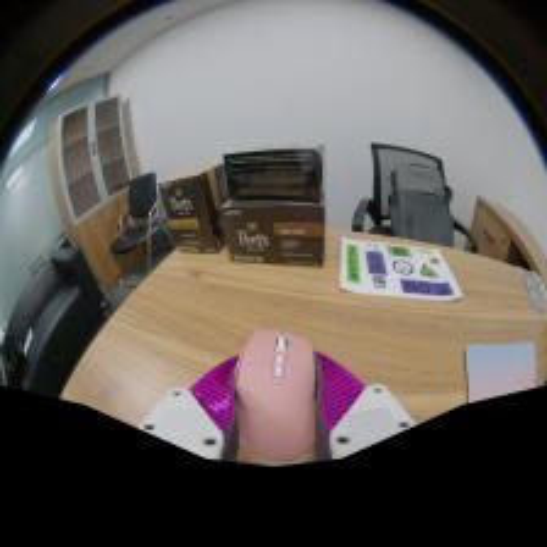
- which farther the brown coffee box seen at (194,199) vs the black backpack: the black backpack
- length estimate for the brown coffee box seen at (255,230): 14.7cm
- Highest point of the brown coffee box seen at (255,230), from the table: 9.9cm
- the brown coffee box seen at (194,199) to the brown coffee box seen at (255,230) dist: 12.1cm
